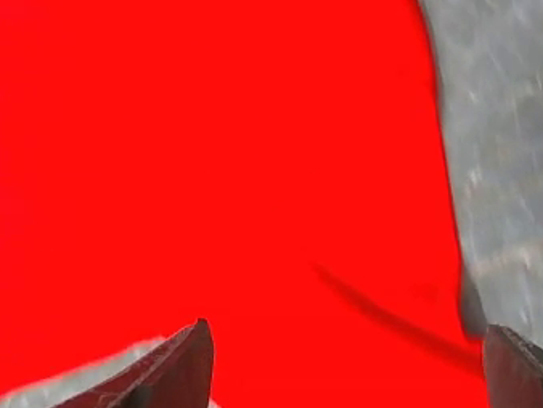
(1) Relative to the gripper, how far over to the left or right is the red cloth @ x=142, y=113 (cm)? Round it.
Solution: 11 cm to the left.
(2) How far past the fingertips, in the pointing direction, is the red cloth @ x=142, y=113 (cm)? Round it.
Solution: 20 cm.
